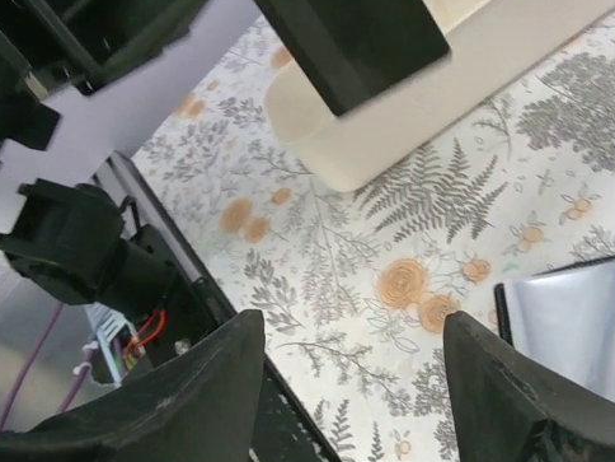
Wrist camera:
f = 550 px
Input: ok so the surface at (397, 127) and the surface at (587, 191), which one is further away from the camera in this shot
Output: The surface at (397, 127).
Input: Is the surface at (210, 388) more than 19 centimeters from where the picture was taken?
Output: No.
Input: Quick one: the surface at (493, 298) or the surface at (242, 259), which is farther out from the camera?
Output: The surface at (242, 259).
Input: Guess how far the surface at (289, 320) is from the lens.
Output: 44.6 centimeters.
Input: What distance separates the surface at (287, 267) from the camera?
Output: 47.6 centimeters.
